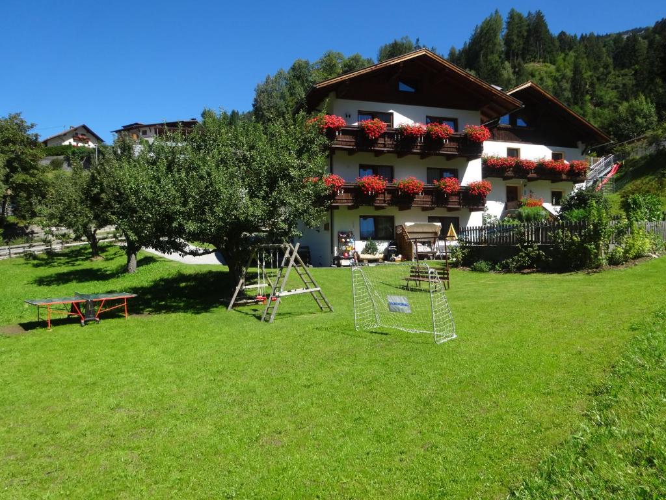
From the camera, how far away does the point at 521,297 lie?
1249cm

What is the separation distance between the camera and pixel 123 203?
14945mm

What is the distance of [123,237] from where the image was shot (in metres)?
35.7

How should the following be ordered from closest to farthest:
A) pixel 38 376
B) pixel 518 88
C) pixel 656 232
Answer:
pixel 38 376 < pixel 656 232 < pixel 518 88

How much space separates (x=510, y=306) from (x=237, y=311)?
7549mm

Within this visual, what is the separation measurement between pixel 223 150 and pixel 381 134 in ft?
49.2

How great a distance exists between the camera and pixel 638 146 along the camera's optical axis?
44.3 m

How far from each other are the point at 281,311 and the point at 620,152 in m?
46.1

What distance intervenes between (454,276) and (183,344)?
42.2 feet

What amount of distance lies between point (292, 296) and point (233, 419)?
10.5 m

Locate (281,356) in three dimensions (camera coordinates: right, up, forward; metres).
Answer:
(-0.91, -1.86, 7.80)

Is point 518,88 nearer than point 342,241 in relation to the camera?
No

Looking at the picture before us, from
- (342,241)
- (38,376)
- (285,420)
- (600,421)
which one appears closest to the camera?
(600,421)

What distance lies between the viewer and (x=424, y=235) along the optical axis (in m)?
26.7

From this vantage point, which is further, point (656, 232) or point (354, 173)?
point (354, 173)

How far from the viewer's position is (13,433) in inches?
198

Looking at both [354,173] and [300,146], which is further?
[354,173]

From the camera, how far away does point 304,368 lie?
698 centimetres

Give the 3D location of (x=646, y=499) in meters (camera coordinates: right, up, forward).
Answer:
(2.20, -1.75, 3.13)

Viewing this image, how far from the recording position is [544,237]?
18.4 meters

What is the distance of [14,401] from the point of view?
609 centimetres

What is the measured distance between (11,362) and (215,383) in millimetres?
4614

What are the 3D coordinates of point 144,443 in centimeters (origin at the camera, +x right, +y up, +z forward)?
(-199, -204, 468)
